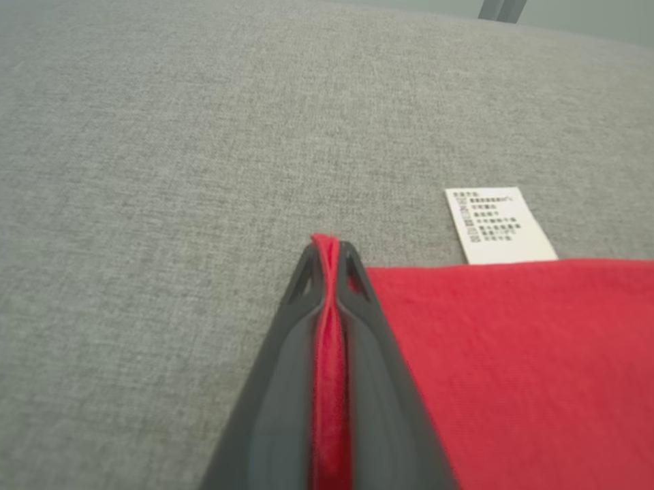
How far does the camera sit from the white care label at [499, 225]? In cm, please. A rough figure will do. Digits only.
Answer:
11
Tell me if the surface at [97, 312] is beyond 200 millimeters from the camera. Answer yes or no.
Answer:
no
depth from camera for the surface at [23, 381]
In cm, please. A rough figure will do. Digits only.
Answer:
8
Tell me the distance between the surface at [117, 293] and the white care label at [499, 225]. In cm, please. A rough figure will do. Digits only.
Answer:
12
